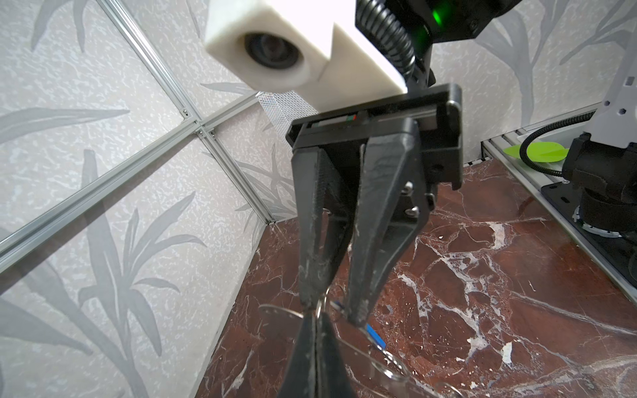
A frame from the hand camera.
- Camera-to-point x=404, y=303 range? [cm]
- 40.1 cm.
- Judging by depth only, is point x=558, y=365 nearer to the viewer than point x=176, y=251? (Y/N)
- Y.
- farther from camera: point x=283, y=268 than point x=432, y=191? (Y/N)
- Y.
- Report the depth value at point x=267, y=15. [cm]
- 6.5 cm.
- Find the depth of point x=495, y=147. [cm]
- 57.9 cm.
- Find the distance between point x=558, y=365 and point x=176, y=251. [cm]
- 69.5 cm.
